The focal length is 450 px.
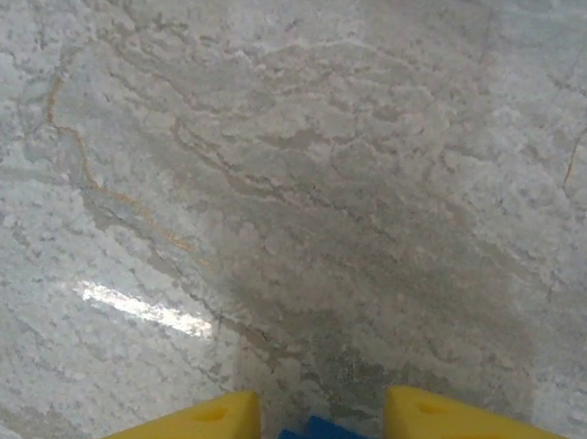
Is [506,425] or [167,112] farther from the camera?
[167,112]

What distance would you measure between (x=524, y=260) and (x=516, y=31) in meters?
0.048

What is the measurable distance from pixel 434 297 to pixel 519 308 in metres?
0.019

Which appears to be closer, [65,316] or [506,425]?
[506,425]

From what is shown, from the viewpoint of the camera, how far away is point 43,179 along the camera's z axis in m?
0.105

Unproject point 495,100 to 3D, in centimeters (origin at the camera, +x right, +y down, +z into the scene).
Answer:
(4.2, -2.5, 9.3)

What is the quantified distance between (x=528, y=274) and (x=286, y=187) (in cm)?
5.7

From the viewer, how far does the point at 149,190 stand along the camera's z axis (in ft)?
0.337

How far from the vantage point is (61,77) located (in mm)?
102

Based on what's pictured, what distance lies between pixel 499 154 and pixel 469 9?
3.0cm

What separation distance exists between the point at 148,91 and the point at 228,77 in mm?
18

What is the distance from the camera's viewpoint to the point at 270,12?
0.315 ft

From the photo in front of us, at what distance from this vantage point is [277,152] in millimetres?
99

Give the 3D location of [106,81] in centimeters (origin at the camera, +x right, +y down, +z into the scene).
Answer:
(-4.0, -3.0, 10.1)

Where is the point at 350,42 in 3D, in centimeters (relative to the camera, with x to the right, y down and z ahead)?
(1.2, -3.7, 9.5)

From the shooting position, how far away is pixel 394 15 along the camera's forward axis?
9.3 centimetres

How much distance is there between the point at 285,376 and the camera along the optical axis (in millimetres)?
105

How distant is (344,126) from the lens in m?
0.097

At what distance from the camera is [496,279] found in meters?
0.097

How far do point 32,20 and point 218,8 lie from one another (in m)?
0.041

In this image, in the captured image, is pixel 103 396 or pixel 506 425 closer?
pixel 506 425
